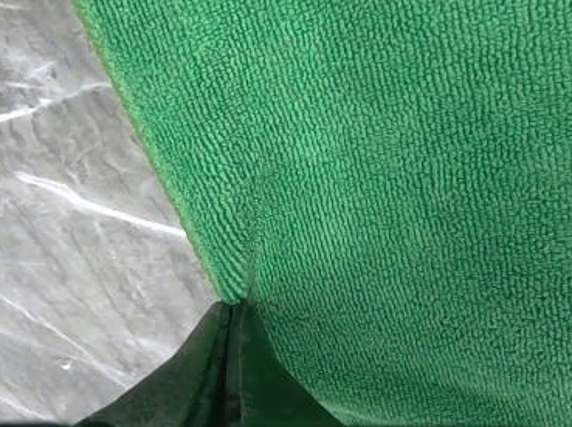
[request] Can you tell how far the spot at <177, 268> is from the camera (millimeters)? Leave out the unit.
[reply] 166
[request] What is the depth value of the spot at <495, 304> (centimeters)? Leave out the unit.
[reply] 13
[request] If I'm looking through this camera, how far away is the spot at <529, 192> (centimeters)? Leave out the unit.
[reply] 12
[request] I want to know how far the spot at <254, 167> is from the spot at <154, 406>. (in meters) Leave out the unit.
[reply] 0.06
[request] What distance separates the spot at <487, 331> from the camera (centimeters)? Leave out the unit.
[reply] 14
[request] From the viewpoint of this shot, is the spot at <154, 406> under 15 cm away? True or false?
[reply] True
